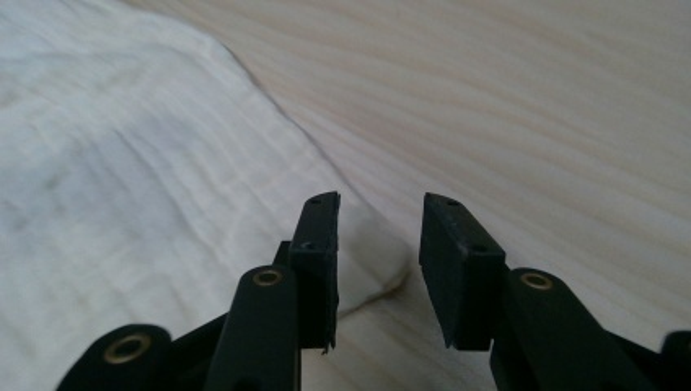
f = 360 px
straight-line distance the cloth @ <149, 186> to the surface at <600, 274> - 6.5 inches
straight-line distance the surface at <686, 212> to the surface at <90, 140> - 9.1 inches
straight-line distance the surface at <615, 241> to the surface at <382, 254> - 3.2 inches
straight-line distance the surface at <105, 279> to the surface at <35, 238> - 1.3 inches
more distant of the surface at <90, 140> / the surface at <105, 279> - the surface at <90, 140>
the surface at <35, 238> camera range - 5.0 inches
